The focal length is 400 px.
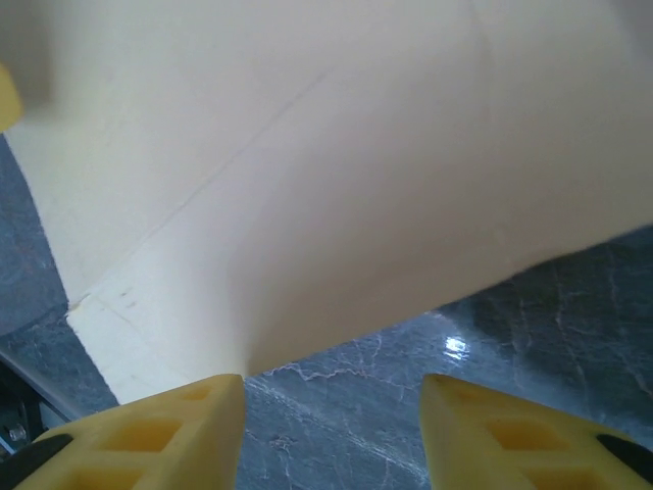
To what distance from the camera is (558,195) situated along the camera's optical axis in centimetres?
8.9

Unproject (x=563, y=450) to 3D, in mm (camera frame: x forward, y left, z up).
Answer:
(60, -35, -32)

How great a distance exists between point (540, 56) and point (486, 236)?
0.041 metres

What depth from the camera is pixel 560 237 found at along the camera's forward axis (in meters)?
0.091

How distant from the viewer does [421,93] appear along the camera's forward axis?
95 millimetres

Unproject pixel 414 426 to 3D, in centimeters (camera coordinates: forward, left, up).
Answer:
(12.5, -2.7, -5.8)

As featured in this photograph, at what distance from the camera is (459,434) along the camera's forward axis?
6.7cm

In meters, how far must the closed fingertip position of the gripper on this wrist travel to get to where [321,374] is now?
0.050

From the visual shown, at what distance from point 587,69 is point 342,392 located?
11.5 centimetres

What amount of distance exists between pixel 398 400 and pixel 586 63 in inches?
4.04

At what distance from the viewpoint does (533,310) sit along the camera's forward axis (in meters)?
0.099

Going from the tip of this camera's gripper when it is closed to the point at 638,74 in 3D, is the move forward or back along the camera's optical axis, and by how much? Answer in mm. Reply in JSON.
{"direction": "back", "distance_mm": 17}

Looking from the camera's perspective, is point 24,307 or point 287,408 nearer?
point 287,408

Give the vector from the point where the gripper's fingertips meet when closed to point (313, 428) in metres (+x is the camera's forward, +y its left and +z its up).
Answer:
(0.057, 0.007, -0.035)

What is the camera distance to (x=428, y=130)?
0.319 feet

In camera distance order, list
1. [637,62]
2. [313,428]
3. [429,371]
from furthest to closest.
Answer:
[313,428], [429,371], [637,62]

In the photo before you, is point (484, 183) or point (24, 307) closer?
point (484, 183)

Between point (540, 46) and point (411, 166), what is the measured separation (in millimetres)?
37

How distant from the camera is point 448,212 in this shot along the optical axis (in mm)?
101

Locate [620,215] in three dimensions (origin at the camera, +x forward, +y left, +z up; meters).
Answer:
(0.084, -0.062, 0.005)

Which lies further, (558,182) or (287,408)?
(287,408)

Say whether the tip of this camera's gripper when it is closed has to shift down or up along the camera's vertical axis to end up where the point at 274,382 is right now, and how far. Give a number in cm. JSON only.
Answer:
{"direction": "down", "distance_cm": 2.0}

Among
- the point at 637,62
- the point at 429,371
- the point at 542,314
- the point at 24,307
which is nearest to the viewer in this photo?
the point at 637,62

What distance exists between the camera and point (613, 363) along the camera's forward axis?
9.2 centimetres

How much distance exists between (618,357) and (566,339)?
0.036 feet

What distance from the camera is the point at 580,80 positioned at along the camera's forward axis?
81 millimetres
